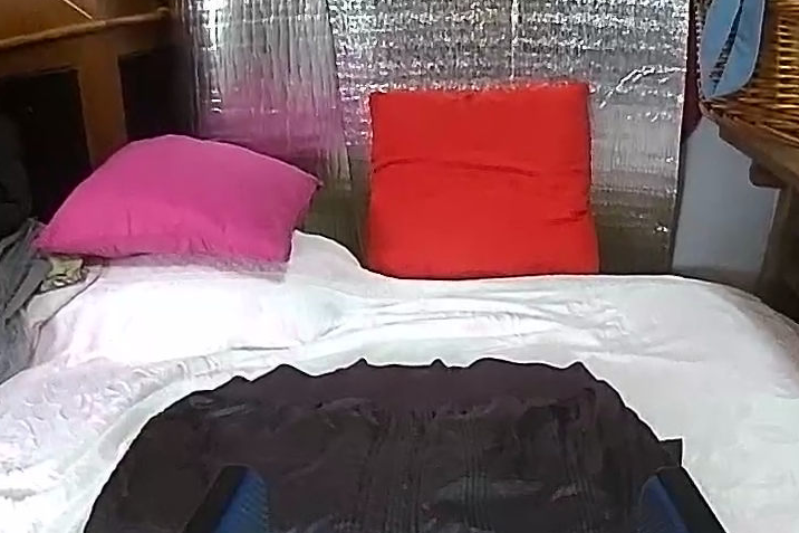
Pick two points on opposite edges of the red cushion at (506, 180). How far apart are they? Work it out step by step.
True size ≈ 39.0 cm
Edges: (372, 186), (589, 177)
Apparent size = √((589 − 372)² + (186 − 177)²) = 217 px
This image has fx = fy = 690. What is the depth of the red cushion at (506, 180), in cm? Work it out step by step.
Depth = focal length × true size ÷ apparent size = 690 × 39.0 ÷ 217 = 124.0 cm
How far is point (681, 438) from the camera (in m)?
0.638
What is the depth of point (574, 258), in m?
1.156
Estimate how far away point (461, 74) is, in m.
1.269
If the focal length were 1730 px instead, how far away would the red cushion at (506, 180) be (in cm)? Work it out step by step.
Depth = focal length × true size ÷ apparent size = 1730 × 39.0 ÷ 217 = 310.9 cm
